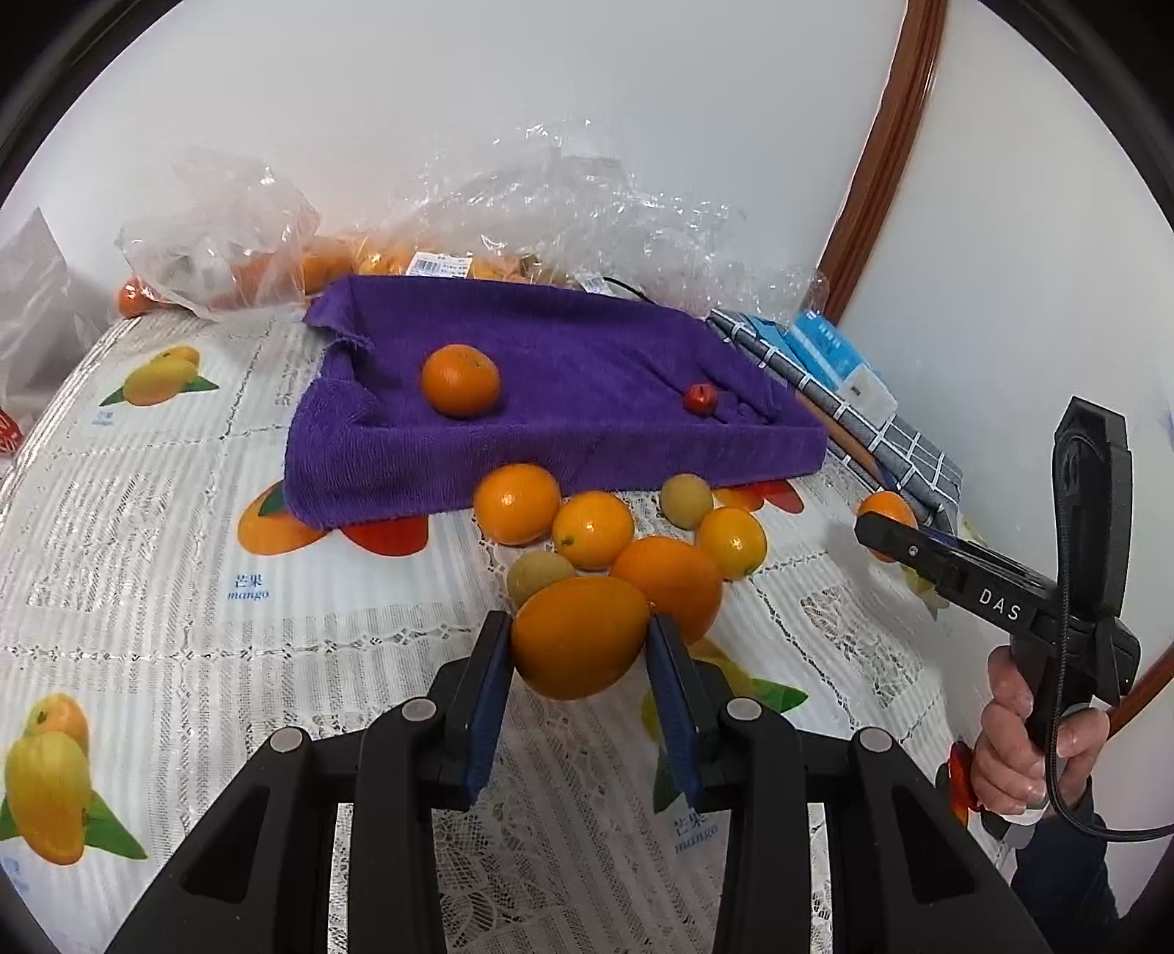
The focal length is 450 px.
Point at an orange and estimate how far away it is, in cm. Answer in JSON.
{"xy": [577, 634], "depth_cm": 10.4}
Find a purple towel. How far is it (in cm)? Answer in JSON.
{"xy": [596, 372], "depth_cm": 32.0}
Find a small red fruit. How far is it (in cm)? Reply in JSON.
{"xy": [698, 402], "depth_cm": 30.8}
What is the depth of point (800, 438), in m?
0.288
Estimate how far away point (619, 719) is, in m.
0.139
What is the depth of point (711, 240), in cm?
49.6
